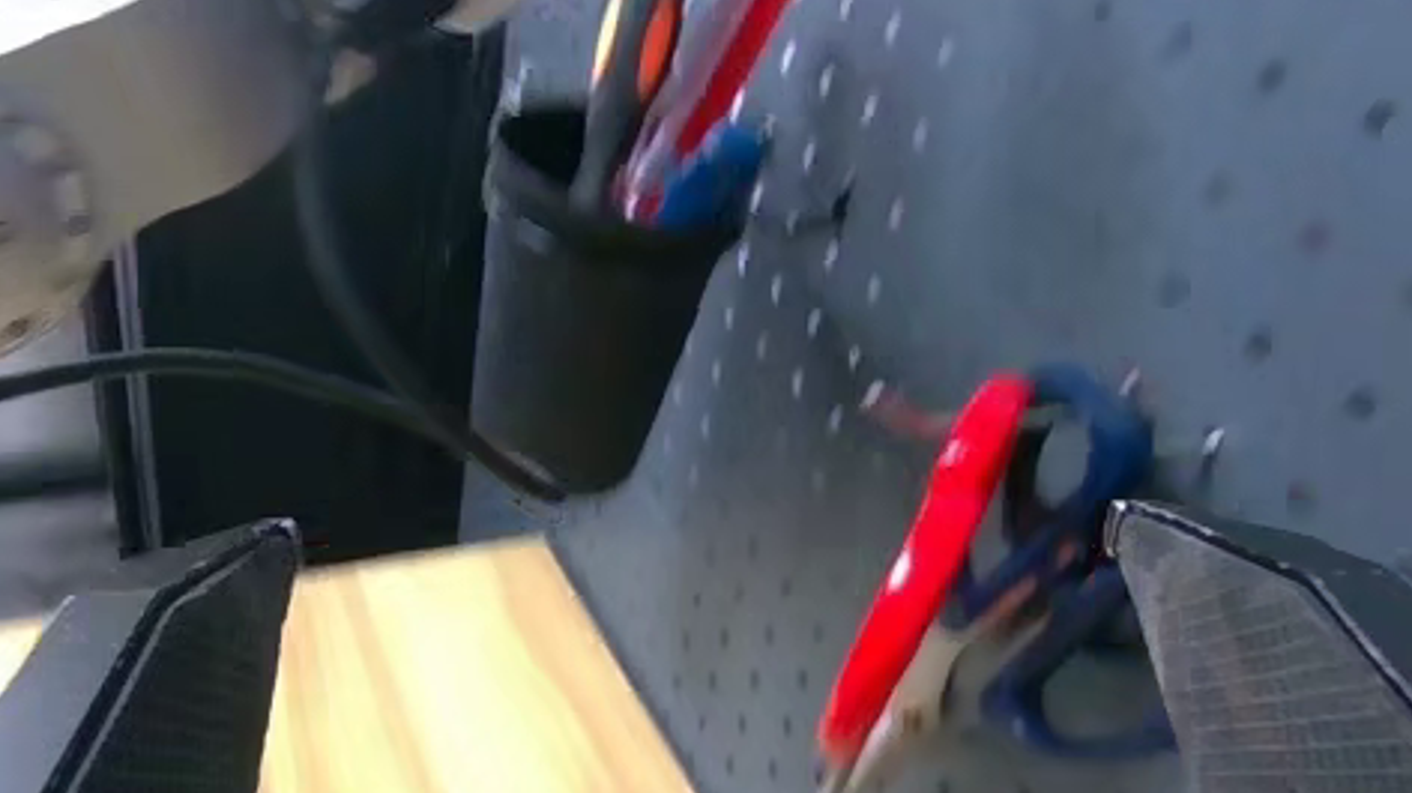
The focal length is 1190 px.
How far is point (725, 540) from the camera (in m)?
0.451
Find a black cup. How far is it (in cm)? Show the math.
Pixel: (593, 300)
Edge pixels: (487, 259), (680, 347)
Size in pixels = sqrt((680 - 487)^2 + (347 - 259)^2) = 212 px
True size: about 6.4 cm
Depth = focal length * true size / size in pixels = 1190 * 6.4 / 212 = 35.9 cm
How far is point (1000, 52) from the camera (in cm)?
29.0
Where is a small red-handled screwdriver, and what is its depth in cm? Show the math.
Pixel: (638, 34)
Edge pixels: (594, 65), (664, 82)
Size in pixels = sqrt((664 - 594)^2 + (82 - 65)^2) = 72 px
True size: about 2.2 cm
Depth = focal length * true size / size in pixels = 1190 * 2.2 / 72 = 36.4 cm
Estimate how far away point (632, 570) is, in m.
0.543
